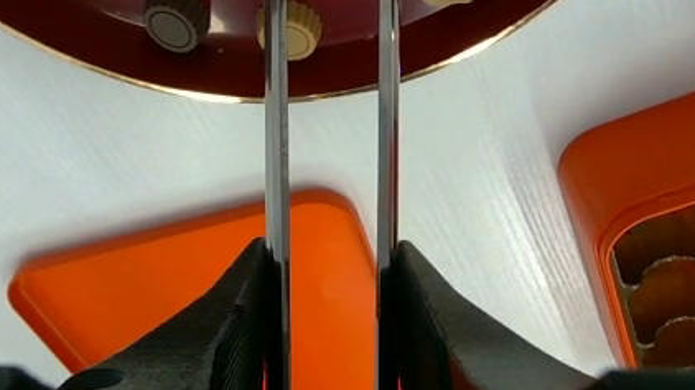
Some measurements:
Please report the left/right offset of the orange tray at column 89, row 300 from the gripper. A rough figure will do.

Left by 133 millimetres

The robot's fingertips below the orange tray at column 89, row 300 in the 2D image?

No

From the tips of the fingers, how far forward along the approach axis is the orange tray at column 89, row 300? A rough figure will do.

About 88 millimetres

